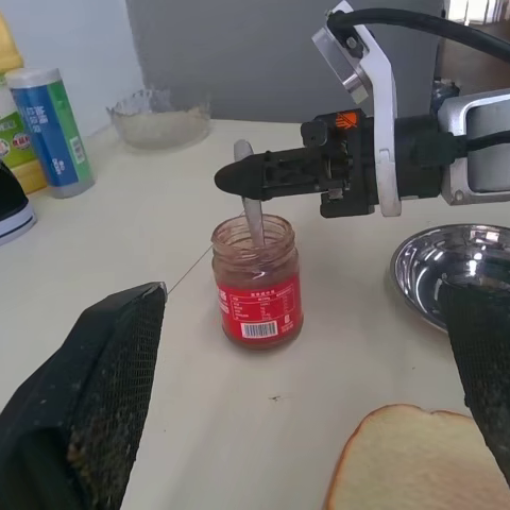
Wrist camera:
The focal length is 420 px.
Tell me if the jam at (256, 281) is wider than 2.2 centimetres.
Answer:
Yes.
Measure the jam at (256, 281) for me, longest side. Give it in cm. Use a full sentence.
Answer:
The object referred to as the jam at (256, 281) is roughly 7.7 centimetres long.
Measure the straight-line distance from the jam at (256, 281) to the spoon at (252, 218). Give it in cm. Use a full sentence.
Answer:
The straight-line distance between the jam at (256, 281) and the spoon at (252, 218) is 4.1 centimetres.
